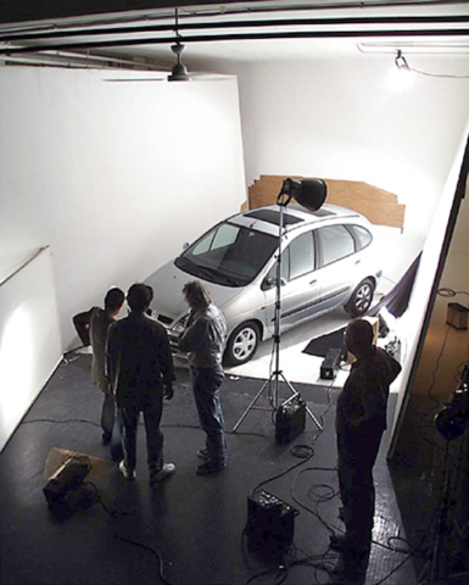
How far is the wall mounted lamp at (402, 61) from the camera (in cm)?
713.9
